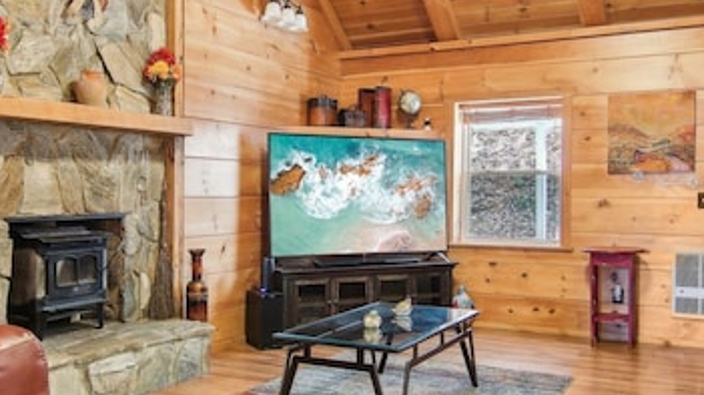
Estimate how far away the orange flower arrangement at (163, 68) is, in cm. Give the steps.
Edges: (142, 71), (180, 70)
Actual span ≈ 24.1 cm
Span in pixels = √((180 - 142)² + (71 - 70)²) = 38 px
Focal length ≈ 750 px
Depth = focal length × actual span / span in pixels = 750 × 24.1 / 38 = 475.7 cm
